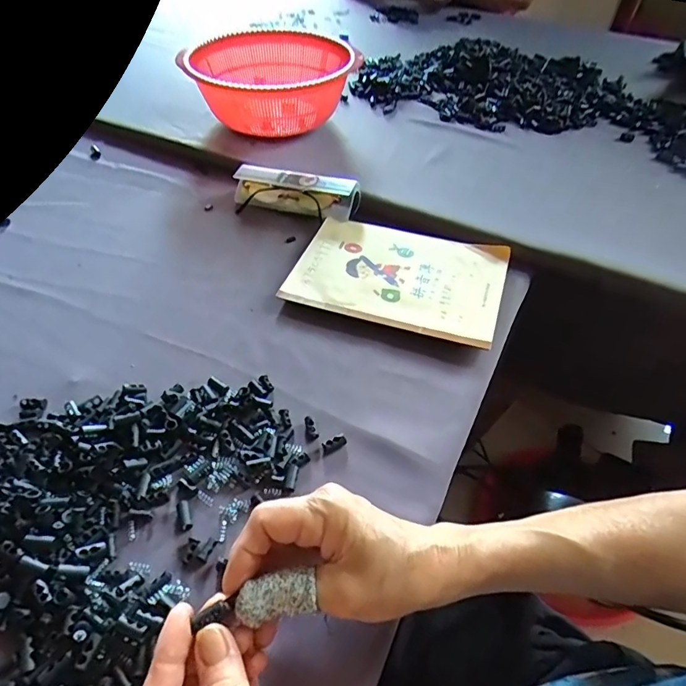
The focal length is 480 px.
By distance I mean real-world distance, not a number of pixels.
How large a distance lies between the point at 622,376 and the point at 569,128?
38.6cm

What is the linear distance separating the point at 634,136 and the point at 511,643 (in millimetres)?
709

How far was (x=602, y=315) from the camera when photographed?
54.6cm

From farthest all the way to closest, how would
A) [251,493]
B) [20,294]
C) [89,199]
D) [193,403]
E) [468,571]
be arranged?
[89,199]
[20,294]
[193,403]
[251,493]
[468,571]

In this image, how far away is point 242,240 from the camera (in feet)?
1.827

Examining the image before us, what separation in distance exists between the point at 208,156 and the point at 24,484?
1.591 feet

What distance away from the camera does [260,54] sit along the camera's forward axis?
75.9cm

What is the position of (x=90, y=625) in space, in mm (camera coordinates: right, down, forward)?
(-147, 164, 278)

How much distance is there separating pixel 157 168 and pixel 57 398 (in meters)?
0.387

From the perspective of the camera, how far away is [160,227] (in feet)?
1.868

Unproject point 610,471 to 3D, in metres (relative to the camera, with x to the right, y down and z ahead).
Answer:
(0.395, 0.190, 0.705)

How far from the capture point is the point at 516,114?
74.3 centimetres

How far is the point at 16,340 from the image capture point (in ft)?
1.460

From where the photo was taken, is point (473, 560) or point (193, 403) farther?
point (193, 403)

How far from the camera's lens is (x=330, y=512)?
9.64 inches

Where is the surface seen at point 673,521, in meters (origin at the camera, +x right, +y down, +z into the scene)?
(0.200, 0.108, 0.289)

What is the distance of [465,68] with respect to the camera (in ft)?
2.716

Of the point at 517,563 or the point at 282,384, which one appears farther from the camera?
the point at 282,384

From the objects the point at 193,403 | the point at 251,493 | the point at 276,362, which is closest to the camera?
the point at 251,493

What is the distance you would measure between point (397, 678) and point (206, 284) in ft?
1.283

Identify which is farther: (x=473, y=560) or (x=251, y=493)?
(x=251, y=493)

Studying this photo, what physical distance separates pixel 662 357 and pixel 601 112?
429 mm

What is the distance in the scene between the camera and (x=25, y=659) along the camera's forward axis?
0.899 feet
